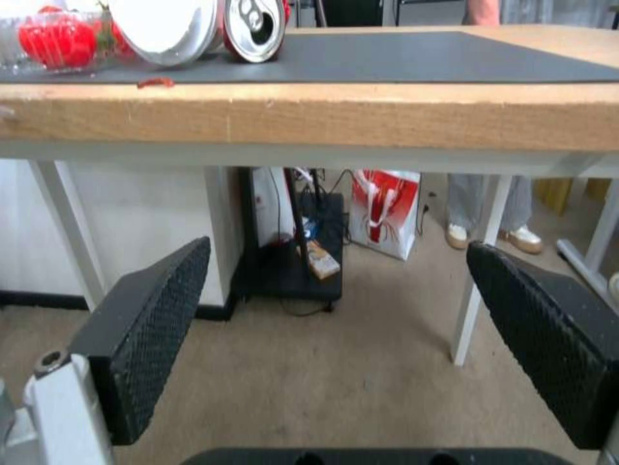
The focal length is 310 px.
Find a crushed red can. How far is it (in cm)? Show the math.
Location: (255, 23)
Opposite edges: (224, 31), (284, 31)
Apparent span = 284 - 224 = 60 px
Real span ≈ 5.1 cm
Distance = focal length * real span / apparent span = 310 * 5.1 / 60 = 26.4 cm
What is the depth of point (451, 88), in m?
0.190
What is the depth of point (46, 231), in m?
1.078
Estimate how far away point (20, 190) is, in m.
1.022
